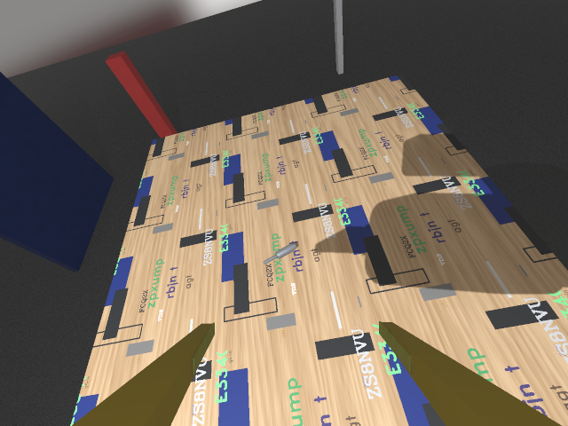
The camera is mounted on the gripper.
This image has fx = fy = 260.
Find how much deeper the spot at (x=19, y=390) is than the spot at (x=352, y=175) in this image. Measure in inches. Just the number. 31.9
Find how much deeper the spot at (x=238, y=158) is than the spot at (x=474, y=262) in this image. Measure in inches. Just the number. 6.8
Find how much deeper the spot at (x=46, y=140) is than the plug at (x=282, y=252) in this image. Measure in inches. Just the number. 46.4
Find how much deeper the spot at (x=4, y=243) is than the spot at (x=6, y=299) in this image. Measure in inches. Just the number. 11.4
